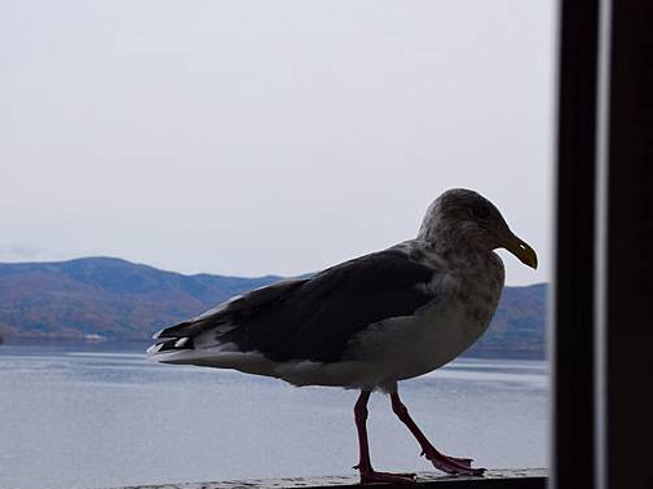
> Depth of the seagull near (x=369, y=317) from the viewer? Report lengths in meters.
2.143
